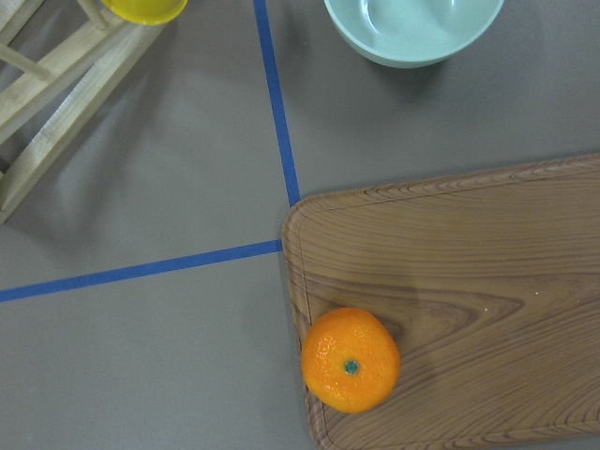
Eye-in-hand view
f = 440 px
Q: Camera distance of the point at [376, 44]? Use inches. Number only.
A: 14.1
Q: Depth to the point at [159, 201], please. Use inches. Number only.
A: 14.4
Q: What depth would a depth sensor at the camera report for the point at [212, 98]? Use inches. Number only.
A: 14.5
